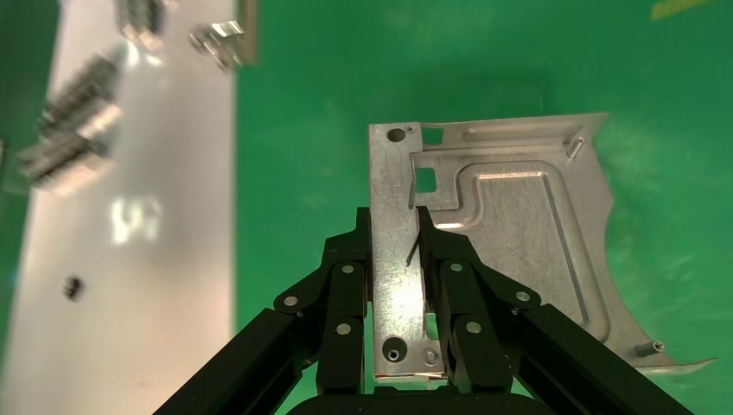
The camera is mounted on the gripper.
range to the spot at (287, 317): 10.2 cm
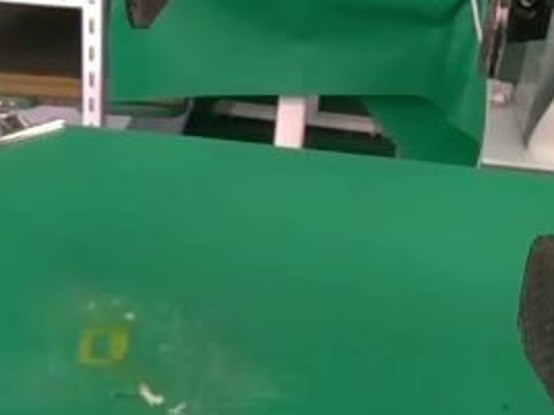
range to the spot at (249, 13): 128.7 cm
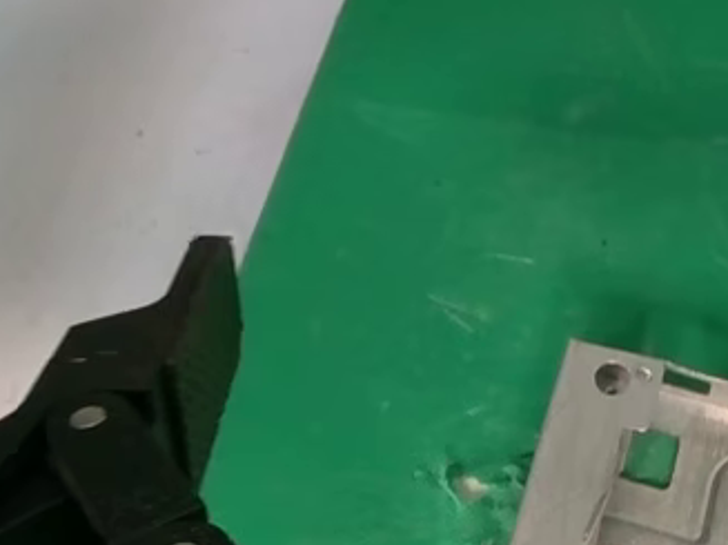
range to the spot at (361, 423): 25.6 cm
